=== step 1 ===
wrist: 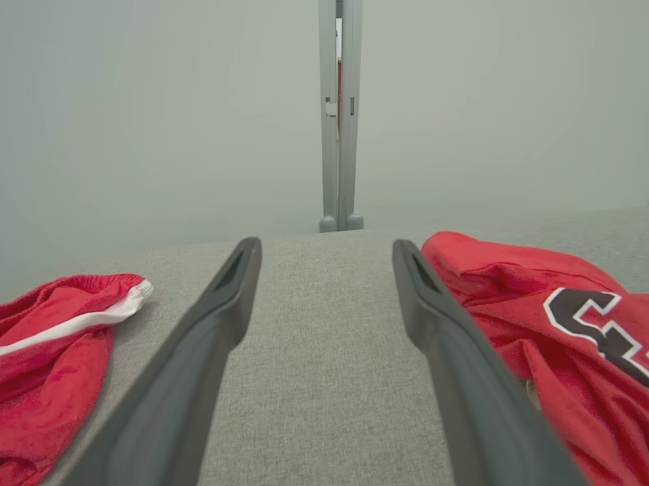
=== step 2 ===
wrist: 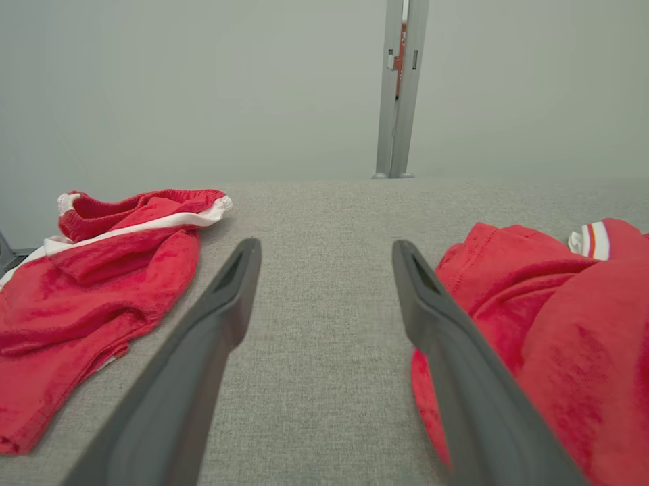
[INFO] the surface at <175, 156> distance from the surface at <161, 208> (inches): 19
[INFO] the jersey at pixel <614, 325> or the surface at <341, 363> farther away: surface at <341, 363>
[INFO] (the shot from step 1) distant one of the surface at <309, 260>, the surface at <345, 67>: surface at <345, 67>
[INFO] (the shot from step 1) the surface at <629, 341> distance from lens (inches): 7
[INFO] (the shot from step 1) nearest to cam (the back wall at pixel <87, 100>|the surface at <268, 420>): surface at <268, 420>
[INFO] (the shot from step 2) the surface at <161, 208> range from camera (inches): 12
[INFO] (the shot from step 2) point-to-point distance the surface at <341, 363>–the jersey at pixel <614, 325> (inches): 6
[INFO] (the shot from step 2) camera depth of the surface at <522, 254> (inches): 9
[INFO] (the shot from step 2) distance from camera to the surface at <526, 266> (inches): 8
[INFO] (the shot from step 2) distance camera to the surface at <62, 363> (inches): 8
